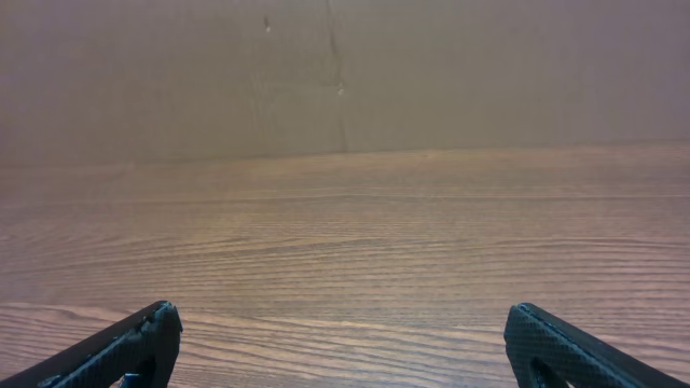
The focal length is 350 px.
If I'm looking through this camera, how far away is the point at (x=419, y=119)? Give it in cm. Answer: about 58.5 centimeters
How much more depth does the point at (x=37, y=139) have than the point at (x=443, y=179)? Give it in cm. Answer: about 21.1 centimeters
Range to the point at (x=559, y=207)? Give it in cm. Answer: about 42.2 centimeters
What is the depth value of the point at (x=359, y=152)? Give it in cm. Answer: about 63.2 centimeters
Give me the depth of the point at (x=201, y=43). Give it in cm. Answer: about 57.0 centimeters
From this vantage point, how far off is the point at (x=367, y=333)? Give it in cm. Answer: about 29.8 centimeters
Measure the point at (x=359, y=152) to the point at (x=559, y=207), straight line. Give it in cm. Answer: about 32.5 centimeters
